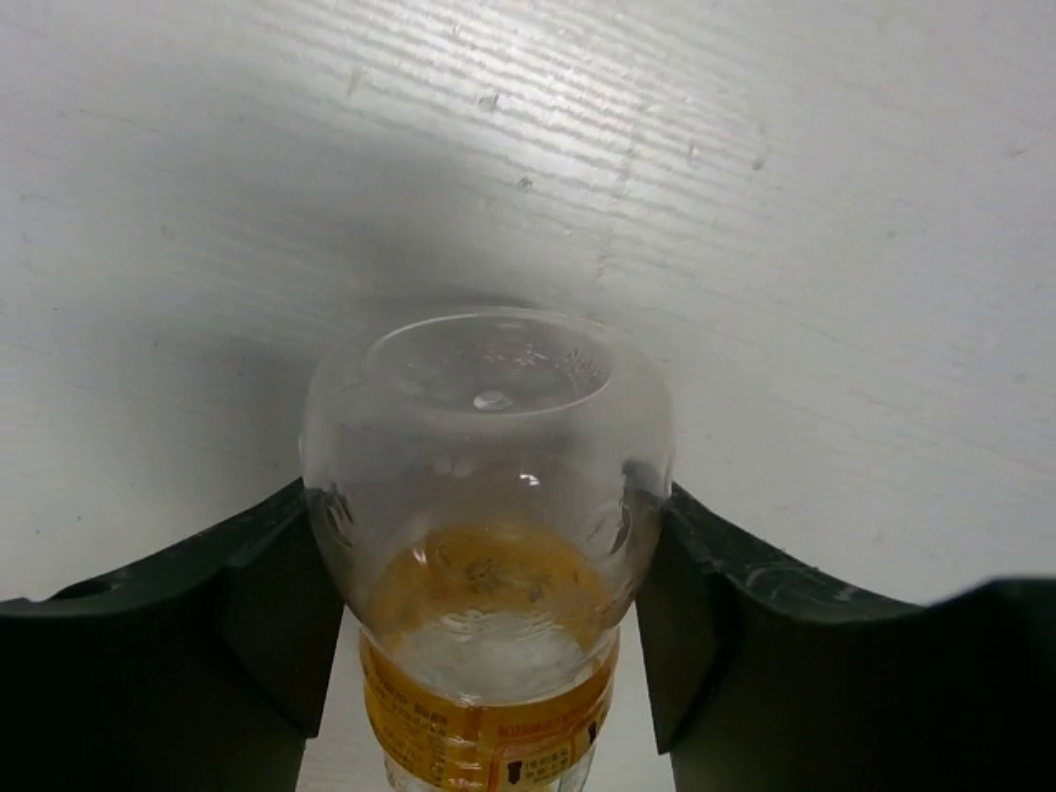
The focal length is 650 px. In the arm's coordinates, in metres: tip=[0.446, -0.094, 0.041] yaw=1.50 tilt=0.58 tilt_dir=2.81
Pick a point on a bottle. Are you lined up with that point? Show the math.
Bottle: at (489, 446)
Spot straight below the gripper: (492, 475)
Offset right in the picture ≈ 0.001 m
Offset up in the picture ≈ 0.005 m
Picture right, in the arm's axes = (cos(yaw), sin(yaw)) = (cos(1.50), sin(1.50)) = (0.071, 0.997)
Picture up, in the arm's axes = (-sin(yaw), cos(yaw)) = (-0.997, 0.071)
Move = offset right × picture right + offset up × picture up = 0.001 × (0.071, 0.997) + 0.005 × (-0.997, 0.071) = (-0.005, 0.001) m
Goal = tip + move = (0.446, -0.094) + (-0.005, 0.001) = (0.441, -0.093) m
Distance to move = √((-0.005)² + 0.001²) = 0.005 m
Lined up (within 0.02 m)? 0.005 < 0.02, so yes
